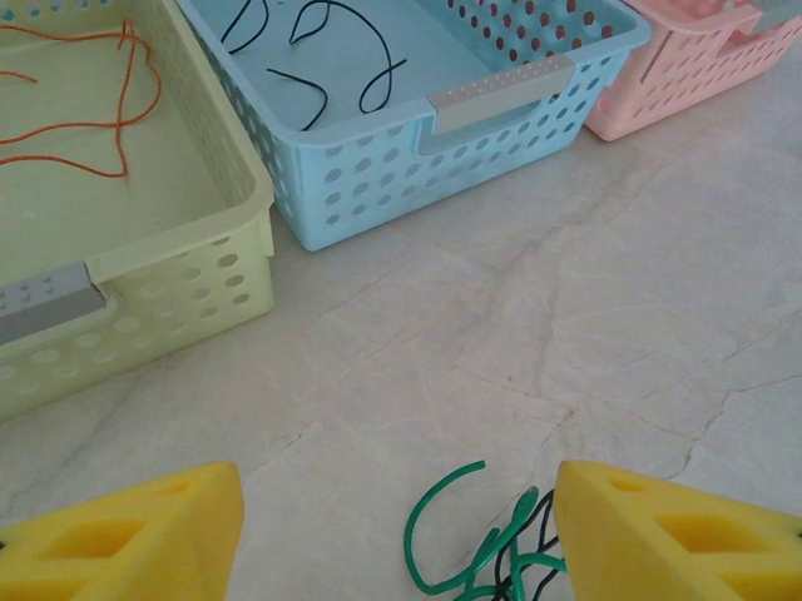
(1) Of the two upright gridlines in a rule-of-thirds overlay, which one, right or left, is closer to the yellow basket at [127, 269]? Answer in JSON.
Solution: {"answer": "left"}
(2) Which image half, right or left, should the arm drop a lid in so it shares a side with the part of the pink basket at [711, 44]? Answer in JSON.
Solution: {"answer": "right"}
